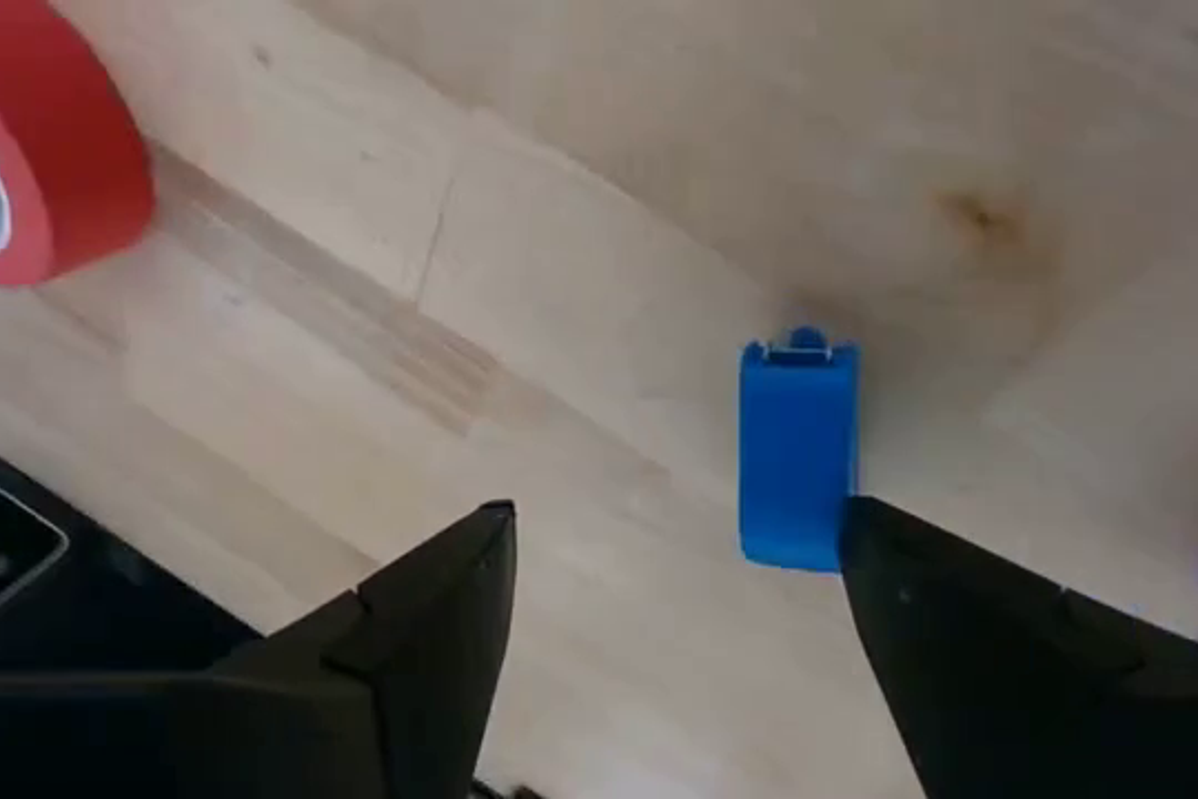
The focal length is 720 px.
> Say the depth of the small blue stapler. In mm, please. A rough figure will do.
111 mm
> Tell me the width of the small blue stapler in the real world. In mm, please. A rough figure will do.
18 mm
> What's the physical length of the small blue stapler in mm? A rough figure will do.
39 mm
